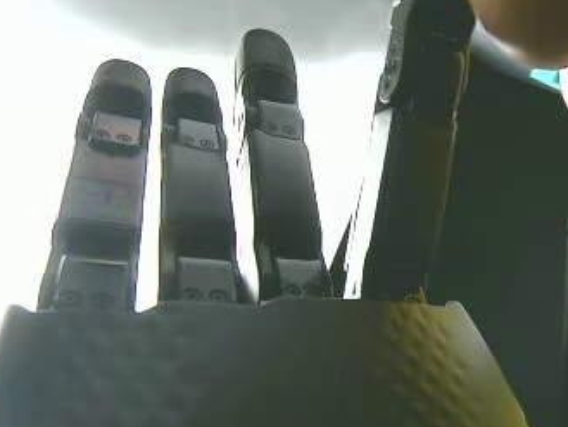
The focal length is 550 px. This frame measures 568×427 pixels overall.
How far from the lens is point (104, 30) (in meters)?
0.334

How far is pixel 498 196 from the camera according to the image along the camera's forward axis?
707 mm

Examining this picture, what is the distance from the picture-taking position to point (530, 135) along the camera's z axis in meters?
0.718

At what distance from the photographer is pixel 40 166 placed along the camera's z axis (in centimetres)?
34.1

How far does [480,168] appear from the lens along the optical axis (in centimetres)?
71.8

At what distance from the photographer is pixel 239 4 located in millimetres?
390

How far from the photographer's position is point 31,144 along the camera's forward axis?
1.091 feet

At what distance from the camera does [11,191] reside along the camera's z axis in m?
0.334

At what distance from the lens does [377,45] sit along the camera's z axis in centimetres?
50.5
